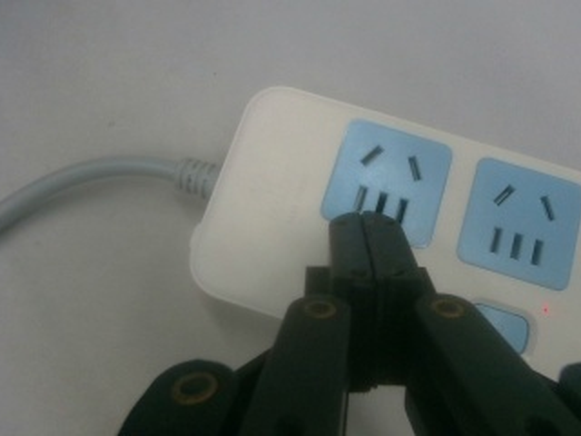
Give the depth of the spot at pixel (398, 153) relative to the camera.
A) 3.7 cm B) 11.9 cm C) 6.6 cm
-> B
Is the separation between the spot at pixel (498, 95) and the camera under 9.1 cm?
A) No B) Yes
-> A
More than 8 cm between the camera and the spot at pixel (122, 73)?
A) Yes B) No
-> A
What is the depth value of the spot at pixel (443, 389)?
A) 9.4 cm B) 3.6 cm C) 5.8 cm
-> C
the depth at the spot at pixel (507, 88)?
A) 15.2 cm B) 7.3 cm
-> A
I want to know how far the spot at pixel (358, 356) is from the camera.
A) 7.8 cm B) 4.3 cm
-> A
